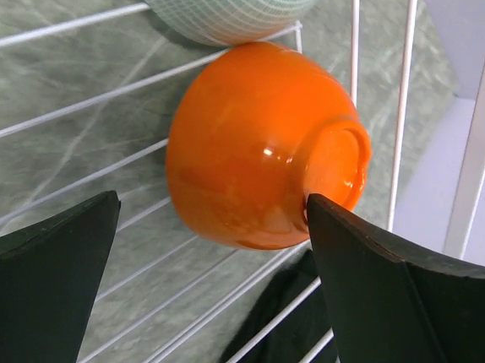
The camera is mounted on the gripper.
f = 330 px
Q: to avoid bumping into the dish rack located at x=470, y=186, should the gripper go left or right? Return JSON.
A: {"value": "left"}
Q: Determine if the teal patterned bowl located at x=216, y=2 sits right or left of the dish rack located at x=470, y=186 in the picture. Return JSON.
A: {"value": "left"}
Q: In image coordinates, must the dish rack located at x=470, y=186 move up or down to reach the teal patterned bowl located at x=216, y=2? Return JSON.
A: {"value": "up"}
Q: Would advancing the gripper 2 cm along its pointing direction leave the fingertips short of the point level with the teal patterned bowl located at x=216, y=2? Return JSON.
A: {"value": true}
